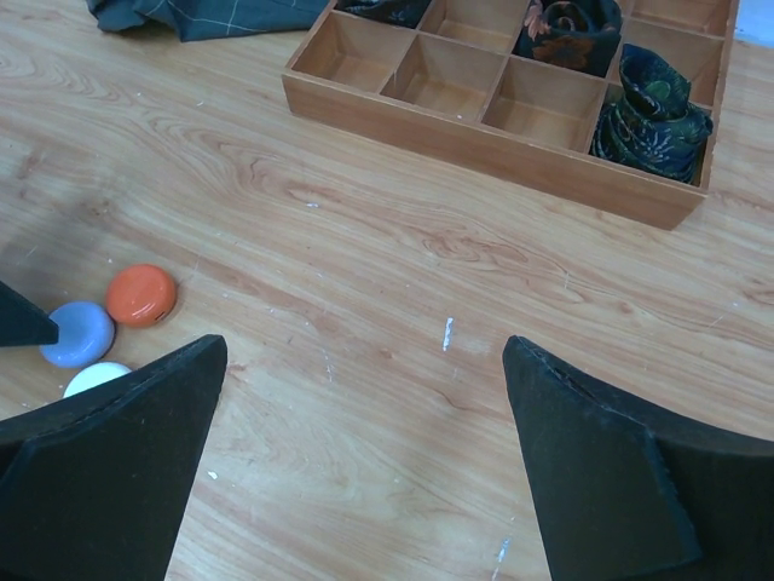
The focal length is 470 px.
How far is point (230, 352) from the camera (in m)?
0.34
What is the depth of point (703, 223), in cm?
38.0
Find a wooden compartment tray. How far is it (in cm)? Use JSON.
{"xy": [484, 133], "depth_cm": 36.4}
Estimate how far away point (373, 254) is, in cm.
37.5
